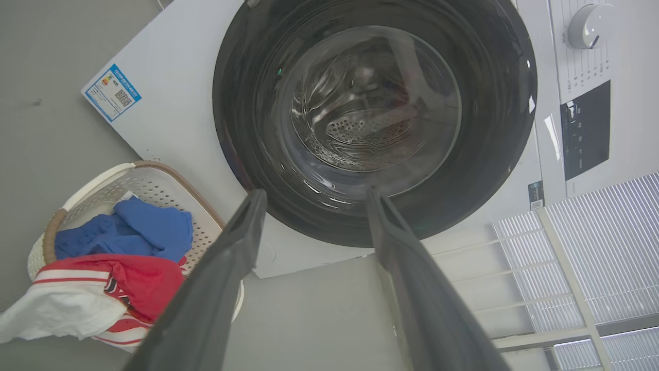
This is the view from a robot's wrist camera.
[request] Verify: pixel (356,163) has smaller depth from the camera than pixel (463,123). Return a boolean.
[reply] false
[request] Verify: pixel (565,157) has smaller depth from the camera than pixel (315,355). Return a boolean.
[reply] true
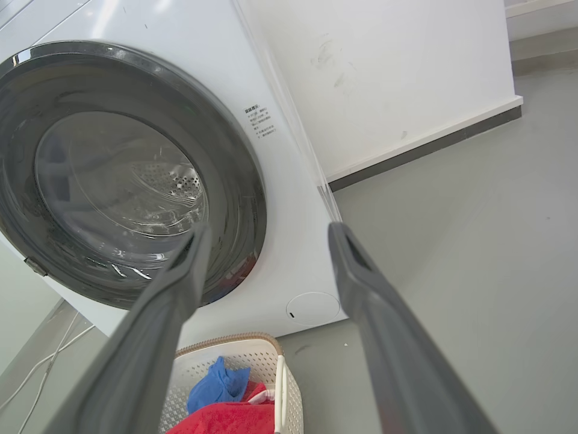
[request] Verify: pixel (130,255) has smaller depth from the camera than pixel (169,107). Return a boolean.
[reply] false
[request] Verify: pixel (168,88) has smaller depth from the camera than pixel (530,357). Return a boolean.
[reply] true
